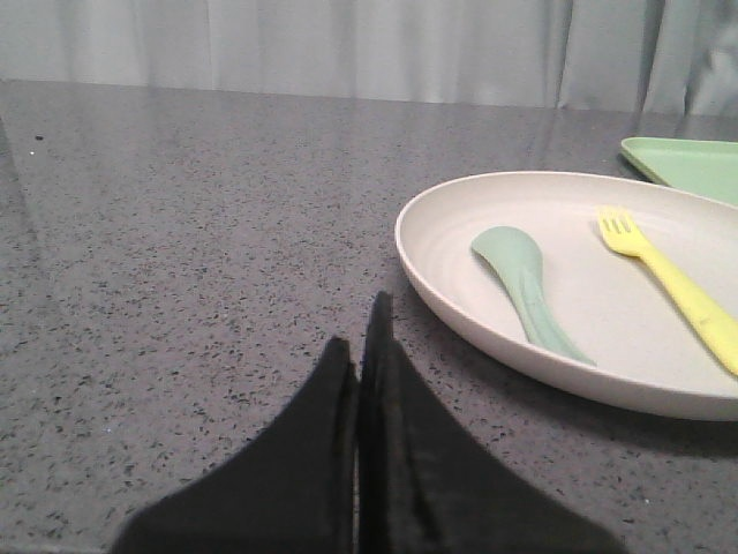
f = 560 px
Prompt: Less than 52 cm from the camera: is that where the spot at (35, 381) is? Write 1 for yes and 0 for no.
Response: 1

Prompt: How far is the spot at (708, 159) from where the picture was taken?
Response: 53.5 cm.

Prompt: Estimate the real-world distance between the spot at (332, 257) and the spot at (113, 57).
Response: 54.9 cm.

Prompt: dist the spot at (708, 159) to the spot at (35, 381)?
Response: 56.3 cm.

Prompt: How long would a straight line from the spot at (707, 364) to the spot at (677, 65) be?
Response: 58.6 cm.

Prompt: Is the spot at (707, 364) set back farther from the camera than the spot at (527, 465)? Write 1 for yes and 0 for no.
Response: 1

